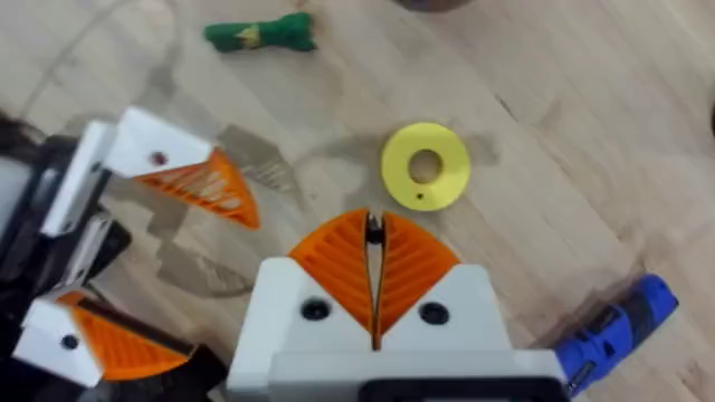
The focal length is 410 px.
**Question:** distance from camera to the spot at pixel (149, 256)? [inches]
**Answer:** Estimated at 16.9 inches.

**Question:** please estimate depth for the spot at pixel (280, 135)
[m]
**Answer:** Approximately 0.416 meters.

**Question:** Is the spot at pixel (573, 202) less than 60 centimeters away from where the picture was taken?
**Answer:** yes

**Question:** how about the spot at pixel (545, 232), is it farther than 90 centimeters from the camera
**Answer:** no

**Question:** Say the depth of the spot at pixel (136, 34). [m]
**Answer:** 0.398 meters from the camera.

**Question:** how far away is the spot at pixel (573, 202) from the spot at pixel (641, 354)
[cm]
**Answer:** About 19.6 centimeters.

